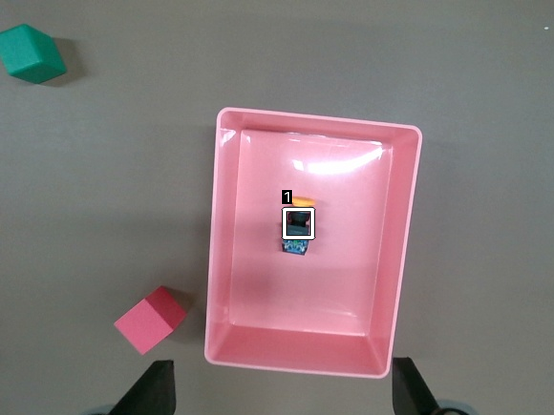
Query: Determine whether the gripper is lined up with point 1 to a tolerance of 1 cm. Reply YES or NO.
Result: NO
